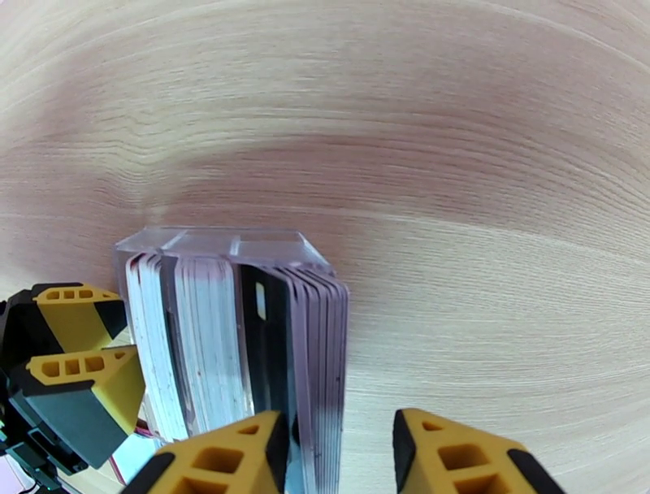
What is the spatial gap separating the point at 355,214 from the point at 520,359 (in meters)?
0.120

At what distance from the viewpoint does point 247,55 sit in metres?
0.147

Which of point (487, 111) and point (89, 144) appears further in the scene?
point (89, 144)

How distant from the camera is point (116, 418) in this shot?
0.363 feet

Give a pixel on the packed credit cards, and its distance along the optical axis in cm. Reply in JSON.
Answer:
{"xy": [317, 349], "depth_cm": 8.6}

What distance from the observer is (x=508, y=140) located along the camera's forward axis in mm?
142

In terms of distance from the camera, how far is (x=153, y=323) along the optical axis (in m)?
0.115

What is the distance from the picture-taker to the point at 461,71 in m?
0.138

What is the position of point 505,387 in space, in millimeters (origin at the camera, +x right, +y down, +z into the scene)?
(96, 75, 165)

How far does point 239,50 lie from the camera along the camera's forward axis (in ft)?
0.481

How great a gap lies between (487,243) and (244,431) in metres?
0.133

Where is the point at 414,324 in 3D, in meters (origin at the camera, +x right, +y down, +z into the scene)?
(0.039, 0.034, 0.164)

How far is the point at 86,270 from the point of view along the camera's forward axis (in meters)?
0.181

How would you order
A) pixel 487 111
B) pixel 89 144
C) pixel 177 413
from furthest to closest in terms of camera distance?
pixel 89 144
pixel 487 111
pixel 177 413

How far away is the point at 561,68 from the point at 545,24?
0.093 ft

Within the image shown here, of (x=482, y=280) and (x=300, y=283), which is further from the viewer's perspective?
(x=482, y=280)

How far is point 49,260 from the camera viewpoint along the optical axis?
0.184 m

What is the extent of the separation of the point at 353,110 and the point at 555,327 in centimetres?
15.6
